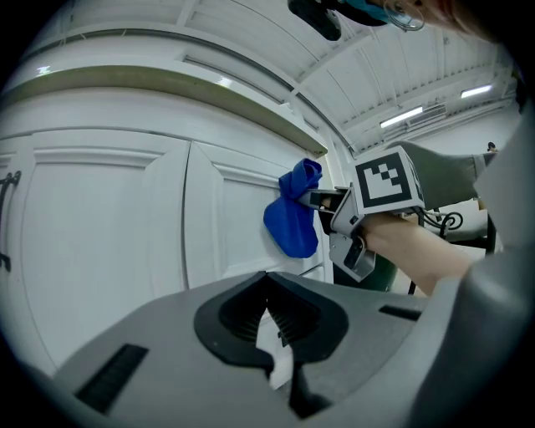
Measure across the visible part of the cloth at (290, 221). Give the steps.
Real size ≈ 15.1 cm
Opposite edges: (289, 256), (293, 168)
Apparent size = √((293 − 289)² + (256 − 168)²) = 88 px
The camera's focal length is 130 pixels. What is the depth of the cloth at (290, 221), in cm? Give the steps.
Depth = focal length × real size ÷ apparent size = 130 × 15.1 ÷ 88 = 22.3 cm
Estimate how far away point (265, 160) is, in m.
0.226
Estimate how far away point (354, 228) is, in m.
0.126
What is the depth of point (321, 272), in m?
0.272
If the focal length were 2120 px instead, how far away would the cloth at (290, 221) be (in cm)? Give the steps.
Depth = focal length × real size ÷ apparent size = 2120 × 15.1 ÷ 88 = 363.8 cm
